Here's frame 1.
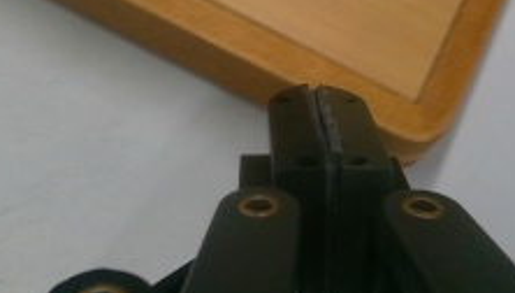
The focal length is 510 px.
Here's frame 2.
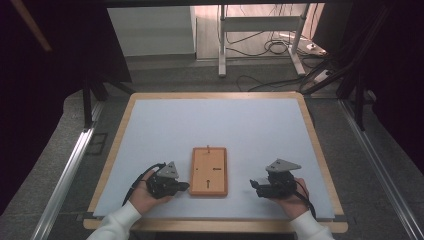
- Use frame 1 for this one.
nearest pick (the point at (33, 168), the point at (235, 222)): the point at (235, 222)
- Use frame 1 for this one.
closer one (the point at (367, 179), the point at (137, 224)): the point at (367, 179)
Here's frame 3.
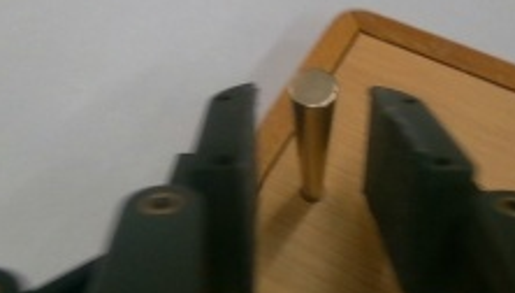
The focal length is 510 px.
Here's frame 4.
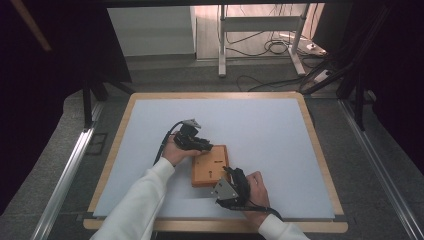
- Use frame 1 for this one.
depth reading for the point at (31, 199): 12 centimetres
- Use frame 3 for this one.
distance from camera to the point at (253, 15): 16 centimetres
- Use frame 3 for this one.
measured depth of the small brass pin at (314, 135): 9 centimetres
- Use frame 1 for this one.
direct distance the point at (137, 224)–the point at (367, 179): 6 centimetres
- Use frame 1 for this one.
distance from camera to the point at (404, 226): 7 centimetres
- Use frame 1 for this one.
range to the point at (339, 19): 11 centimetres
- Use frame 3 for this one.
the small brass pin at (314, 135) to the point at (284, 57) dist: 7 centimetres
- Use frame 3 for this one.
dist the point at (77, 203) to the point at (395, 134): 8 centimetres
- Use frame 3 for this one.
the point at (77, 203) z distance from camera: 13 centimetres
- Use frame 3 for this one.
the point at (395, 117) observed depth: 9 centimetres
